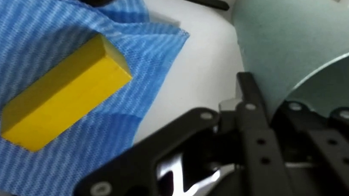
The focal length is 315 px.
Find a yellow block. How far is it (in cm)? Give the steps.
Position in the image: (66, 94)
Edges: (45, 74), (80, 119)
Span in pixels = √((80 - 45)² + (119 - 74)²) = 57 px
True span ≈ 3.6 cm
Distance = focal length · true span / span in pixels = 315 · 3.6 / 57 = 19.9 cm
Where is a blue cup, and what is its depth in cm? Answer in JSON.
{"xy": [286, 26], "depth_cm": 16.3}
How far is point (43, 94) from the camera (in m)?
0.194
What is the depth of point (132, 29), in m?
0.206
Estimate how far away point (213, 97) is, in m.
0.294
